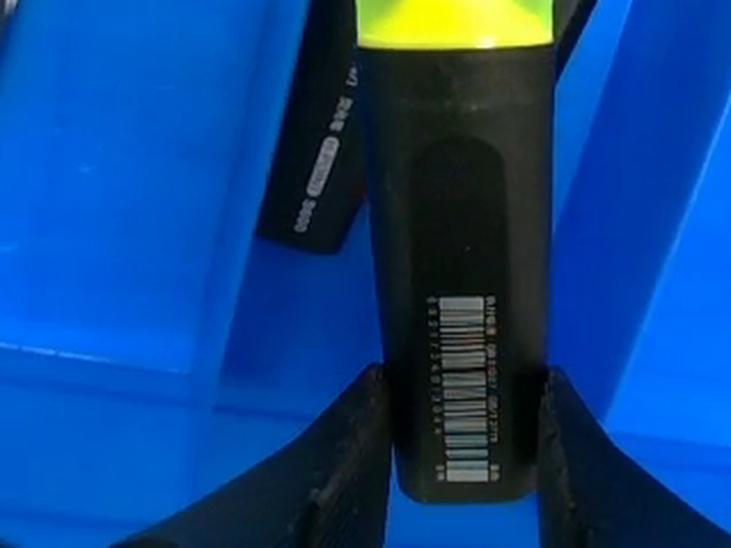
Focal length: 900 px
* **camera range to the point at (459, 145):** 4.7 inches
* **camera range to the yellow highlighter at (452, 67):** 4.5 inches
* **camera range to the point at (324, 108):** 7.8 inches
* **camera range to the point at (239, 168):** 8.4 inches
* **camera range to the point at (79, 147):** 8.2 inches
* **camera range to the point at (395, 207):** 4.9 inches
